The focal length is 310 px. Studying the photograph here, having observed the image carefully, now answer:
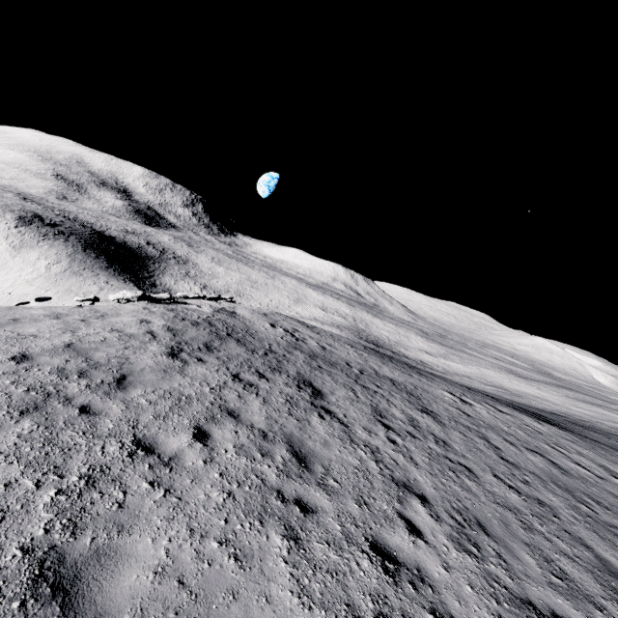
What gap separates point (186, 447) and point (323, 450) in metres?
2.95

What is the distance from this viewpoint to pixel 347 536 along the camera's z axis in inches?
185

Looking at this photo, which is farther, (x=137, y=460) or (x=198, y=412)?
(x=198, y=412)

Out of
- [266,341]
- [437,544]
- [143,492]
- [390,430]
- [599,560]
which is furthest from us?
[266,341]

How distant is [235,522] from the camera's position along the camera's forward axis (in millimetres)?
4250

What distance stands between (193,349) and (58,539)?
712 cm

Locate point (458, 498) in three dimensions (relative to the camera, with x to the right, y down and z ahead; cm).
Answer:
(330, 420, 684)

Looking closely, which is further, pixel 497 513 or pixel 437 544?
pixel 497 513

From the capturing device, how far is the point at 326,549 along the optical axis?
14.2 feet

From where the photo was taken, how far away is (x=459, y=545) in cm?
538

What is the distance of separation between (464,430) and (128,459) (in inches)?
449

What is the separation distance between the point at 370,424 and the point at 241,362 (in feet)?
15.2

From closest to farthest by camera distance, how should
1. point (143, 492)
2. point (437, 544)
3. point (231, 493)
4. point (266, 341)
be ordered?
point (143, 492)
point (231, 493)
point (437, 544)
point (266, 341)

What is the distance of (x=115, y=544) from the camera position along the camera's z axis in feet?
11.3

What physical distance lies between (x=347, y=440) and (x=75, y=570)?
223 inches

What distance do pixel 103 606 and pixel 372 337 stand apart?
75.3 metres

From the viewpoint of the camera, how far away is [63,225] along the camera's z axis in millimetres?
70875

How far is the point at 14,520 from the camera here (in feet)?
10.9

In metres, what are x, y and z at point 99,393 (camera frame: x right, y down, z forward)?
(-4.12, 1.66, 6.09)

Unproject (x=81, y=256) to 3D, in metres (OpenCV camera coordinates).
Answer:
(-46.96, -10.87, 63.81)

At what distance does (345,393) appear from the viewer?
36.4 ft

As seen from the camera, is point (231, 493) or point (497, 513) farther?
point (497, 513)

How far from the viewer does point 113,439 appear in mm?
4992
